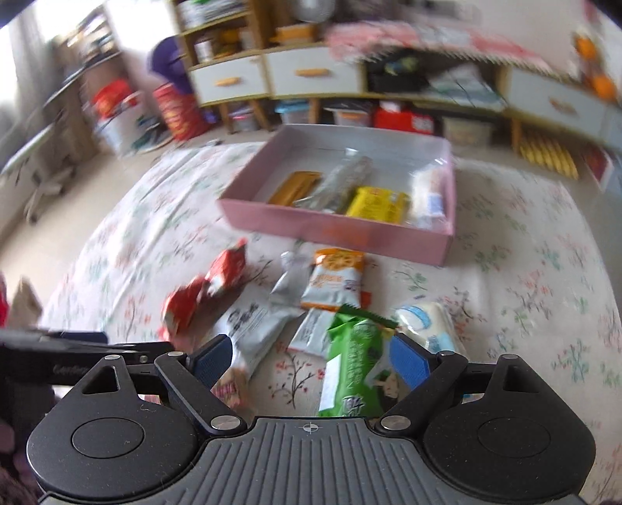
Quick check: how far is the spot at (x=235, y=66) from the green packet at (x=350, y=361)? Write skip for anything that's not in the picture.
about 118.6 cm

